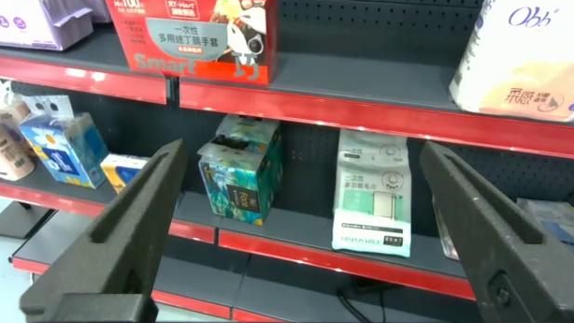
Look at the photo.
Operator: Tell me the distance from the viewpoint to point column 17, row 267. (in cm) Digits only.
Robot: 95.0
Operator: Depth-wise, the pale sachet at pixel column 372, row 193 or point column 495, row 77: which comes first? Answer null if you can't see it.
Robot: point column 495, row 77
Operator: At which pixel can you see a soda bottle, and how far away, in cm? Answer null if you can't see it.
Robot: null
